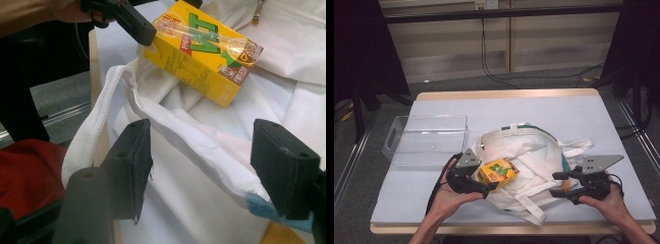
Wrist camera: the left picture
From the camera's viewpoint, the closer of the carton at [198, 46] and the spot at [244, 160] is the spot at [244, 160].
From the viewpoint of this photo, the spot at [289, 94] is 21.9 cm away.
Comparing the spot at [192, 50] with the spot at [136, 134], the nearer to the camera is the spot at [136, 134].
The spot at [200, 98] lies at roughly 23.9 cm from the camera.
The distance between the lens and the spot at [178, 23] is 22.3 cm.
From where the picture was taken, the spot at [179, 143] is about 12.9 cm away.
